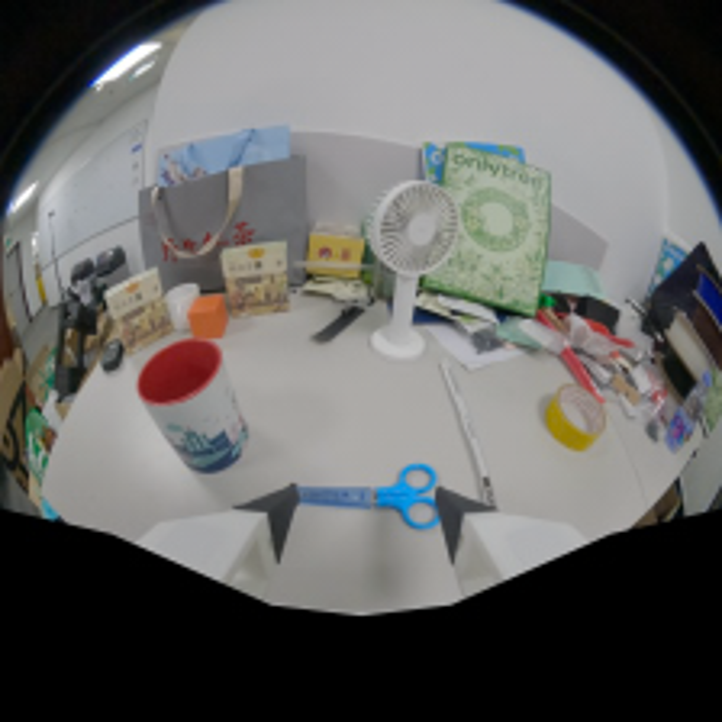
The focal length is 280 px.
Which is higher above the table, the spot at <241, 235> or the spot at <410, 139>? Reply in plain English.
It's the spot at <410, 139>.
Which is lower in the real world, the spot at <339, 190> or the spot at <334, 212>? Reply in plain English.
The spot at <334, 212> is lower.
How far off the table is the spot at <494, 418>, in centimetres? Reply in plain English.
It's 0cm up.
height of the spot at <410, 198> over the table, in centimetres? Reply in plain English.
It's 19cm up.
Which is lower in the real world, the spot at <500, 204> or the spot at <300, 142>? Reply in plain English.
It's the spot at <500, 204>.
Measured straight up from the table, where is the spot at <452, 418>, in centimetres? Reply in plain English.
It's 0cm up.
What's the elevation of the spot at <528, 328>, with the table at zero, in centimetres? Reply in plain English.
Its height is 3cm.
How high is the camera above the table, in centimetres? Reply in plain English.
The camera is at 22cm.
